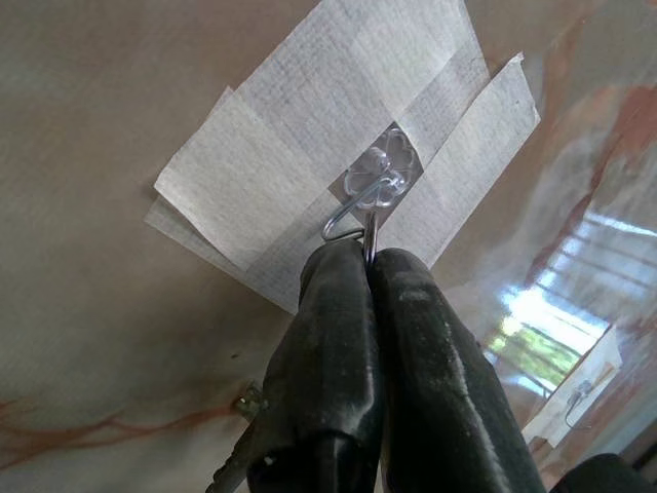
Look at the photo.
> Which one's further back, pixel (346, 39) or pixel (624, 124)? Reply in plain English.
Pixel (624, 124), I'd say.
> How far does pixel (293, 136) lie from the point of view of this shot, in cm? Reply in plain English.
Maybe 9.2cm.
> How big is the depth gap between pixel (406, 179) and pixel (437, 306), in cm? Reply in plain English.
4.4cm farther.
